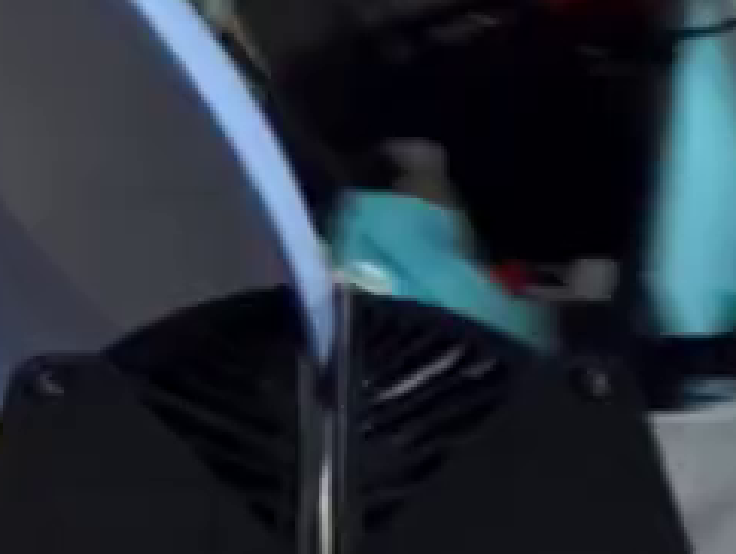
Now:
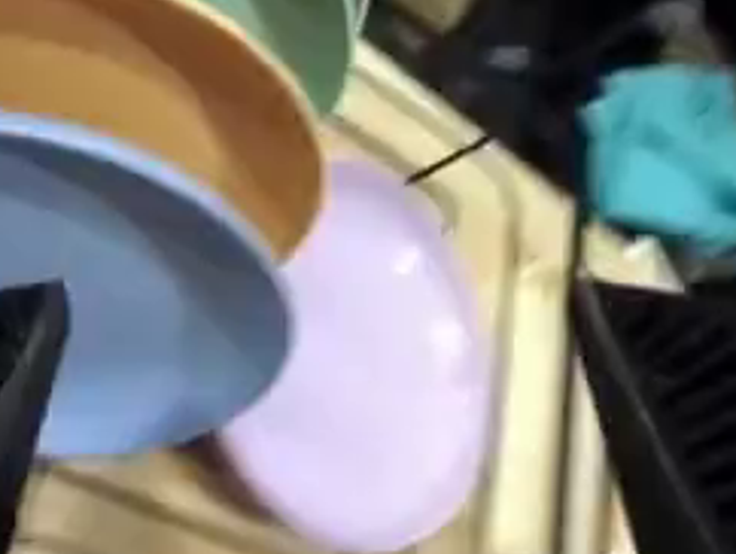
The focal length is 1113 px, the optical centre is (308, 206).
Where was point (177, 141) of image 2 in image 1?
hidden
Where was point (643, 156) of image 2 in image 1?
[369, 264]
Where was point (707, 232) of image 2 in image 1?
hidden
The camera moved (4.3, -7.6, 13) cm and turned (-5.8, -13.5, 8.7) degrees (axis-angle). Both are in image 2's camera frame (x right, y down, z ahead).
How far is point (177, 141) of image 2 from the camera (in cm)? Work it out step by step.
In image 1: hidden, so can't triangulate
Depth by eye: about 38.0 cm
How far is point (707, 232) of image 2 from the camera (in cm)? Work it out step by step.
In image 1: hidden, so can't triangulate
Depth by eye: about 206.1 cm
